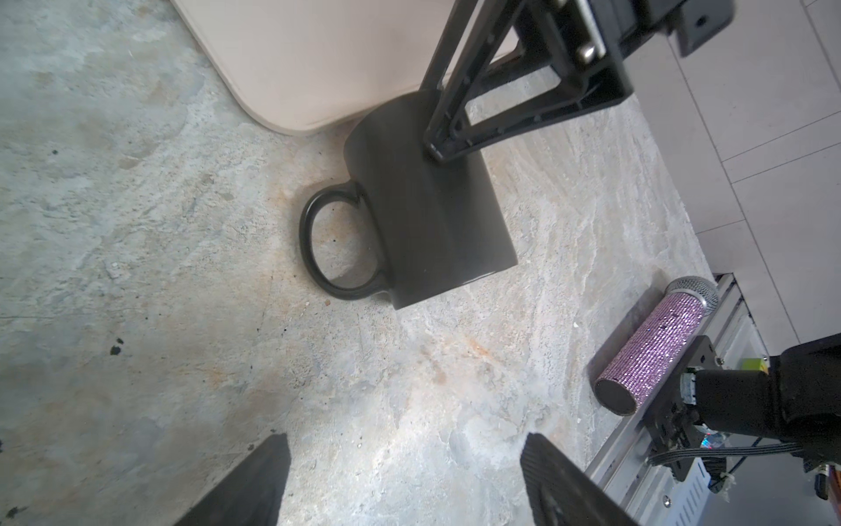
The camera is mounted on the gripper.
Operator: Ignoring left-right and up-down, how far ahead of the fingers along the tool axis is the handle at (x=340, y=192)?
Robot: Something like 4.9 in.
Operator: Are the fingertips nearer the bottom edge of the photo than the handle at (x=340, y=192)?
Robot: Yep.
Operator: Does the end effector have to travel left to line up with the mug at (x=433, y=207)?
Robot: Nope.
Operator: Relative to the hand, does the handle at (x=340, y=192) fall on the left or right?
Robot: The handle at (x=340, y=192)? left.
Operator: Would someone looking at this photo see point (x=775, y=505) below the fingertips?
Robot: Yep.
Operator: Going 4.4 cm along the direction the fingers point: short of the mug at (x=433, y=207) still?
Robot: Yep.
